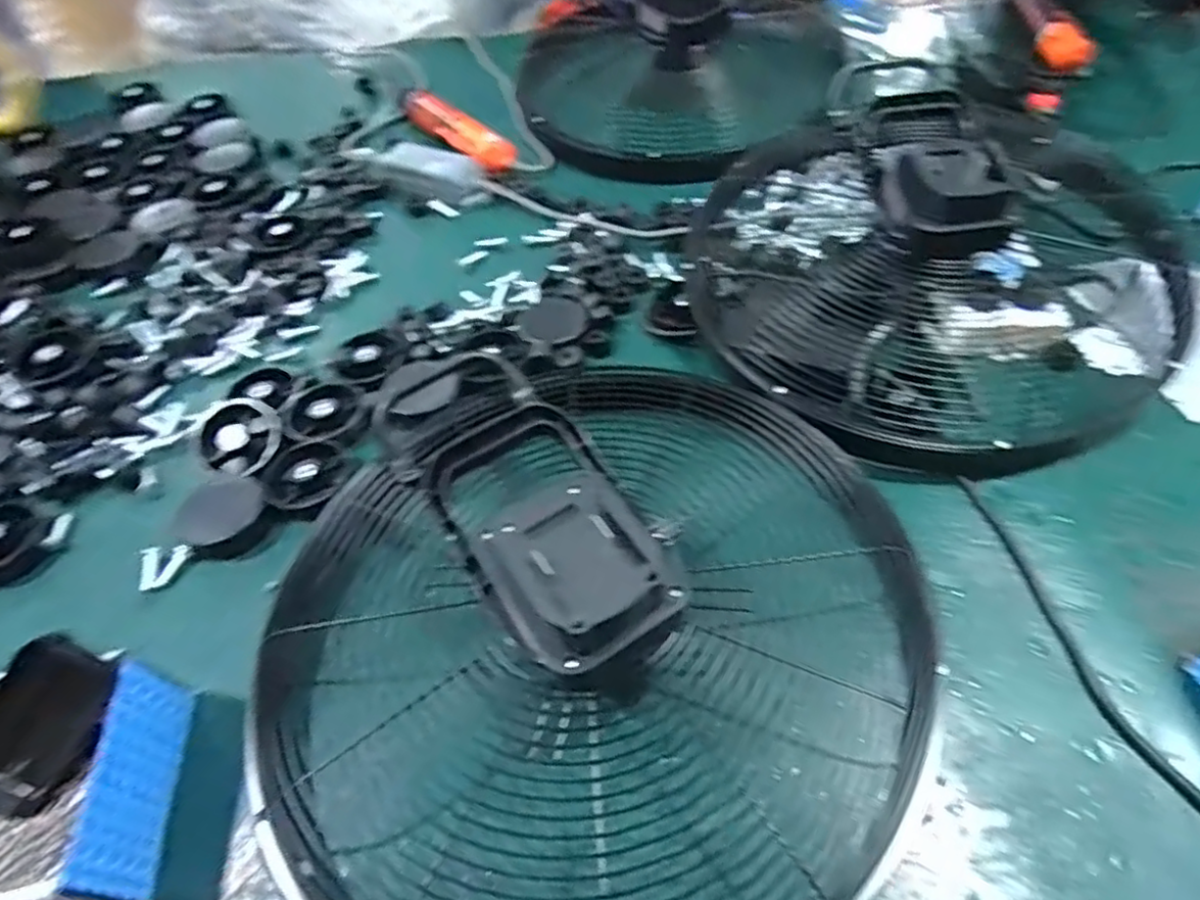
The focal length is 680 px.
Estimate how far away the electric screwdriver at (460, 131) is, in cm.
86.1
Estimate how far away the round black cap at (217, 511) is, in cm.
54.1
